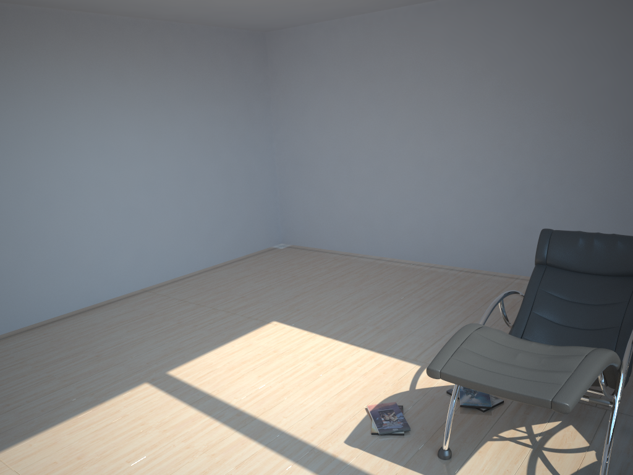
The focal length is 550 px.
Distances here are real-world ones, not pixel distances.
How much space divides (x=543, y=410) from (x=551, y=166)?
2.88 m

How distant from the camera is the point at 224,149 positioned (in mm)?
6913

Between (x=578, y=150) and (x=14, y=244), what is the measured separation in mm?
5357

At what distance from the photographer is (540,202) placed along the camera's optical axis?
5.57m

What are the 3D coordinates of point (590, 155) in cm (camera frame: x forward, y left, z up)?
(519, -259, 78)

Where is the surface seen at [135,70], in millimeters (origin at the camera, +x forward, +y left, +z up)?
(5835, 1925, 1773)

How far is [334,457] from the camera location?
301 cm

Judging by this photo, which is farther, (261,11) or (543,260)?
(261,11)

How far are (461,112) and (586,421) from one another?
360cm

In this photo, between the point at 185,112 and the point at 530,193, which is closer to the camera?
the point at 530,193

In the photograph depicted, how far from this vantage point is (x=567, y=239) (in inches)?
149

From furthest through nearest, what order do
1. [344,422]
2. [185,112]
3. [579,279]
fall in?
[185,112], [579,279], [344,422]

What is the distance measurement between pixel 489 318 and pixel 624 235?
1513 mm

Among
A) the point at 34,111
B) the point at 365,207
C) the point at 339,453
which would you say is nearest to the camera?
the point at 339,453

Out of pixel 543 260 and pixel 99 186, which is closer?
pixel 543 260

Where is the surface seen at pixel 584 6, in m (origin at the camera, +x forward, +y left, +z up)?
(4.97, -2.43, 2.09)

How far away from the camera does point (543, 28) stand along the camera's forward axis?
205 inches

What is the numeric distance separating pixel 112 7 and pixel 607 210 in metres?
5.07

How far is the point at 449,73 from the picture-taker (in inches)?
231

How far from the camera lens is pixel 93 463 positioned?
309cm

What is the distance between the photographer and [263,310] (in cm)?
537

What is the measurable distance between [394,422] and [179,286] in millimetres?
3710

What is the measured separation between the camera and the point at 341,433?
3240mm
